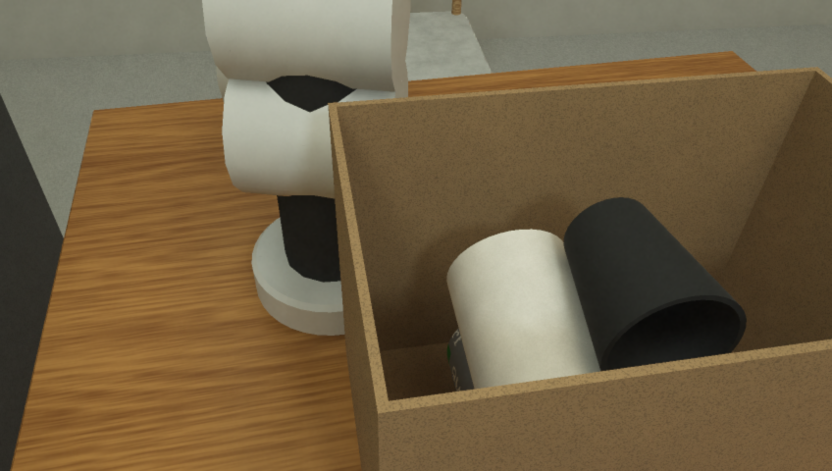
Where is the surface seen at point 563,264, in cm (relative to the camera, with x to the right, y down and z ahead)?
(8.1, 1.6, 37.3)

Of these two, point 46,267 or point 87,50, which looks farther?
point 87,50

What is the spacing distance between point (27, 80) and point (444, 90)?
2327mm

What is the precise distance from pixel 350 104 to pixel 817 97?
0.28m

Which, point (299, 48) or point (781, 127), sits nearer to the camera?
point (299, 48)

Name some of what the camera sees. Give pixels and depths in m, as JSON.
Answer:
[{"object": "cup", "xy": [644, 282], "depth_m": 0.306}]

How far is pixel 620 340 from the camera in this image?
0.35 metres

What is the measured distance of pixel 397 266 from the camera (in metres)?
0.46

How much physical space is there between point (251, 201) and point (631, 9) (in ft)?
8.72

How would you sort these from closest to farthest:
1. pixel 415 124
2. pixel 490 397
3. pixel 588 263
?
pixel 490 397, pixel 588 263, pixel 415 124

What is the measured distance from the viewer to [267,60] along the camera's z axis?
0.41 metres

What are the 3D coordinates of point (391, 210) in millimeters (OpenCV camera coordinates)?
(-15, -16, 429)

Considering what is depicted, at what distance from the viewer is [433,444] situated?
0.25 metres

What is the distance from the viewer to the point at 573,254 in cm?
35.6

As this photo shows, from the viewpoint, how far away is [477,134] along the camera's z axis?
402 mm

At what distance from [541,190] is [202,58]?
100.49 inches

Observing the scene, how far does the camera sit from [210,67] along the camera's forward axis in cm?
266.7

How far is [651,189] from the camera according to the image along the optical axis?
458mm
